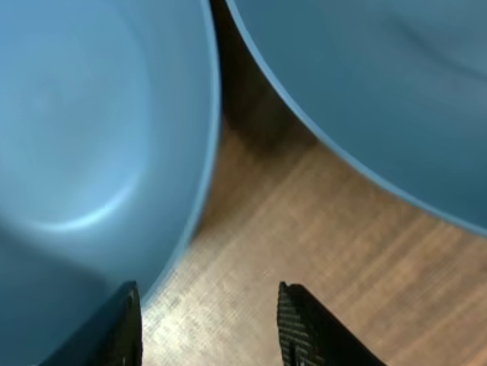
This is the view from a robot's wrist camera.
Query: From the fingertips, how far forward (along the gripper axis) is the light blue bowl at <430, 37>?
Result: 7 centimeters
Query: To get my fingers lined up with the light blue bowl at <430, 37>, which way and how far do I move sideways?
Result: Right 7 centimeters
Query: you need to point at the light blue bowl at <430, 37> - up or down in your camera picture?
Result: Up
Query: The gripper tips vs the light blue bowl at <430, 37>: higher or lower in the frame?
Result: Lower
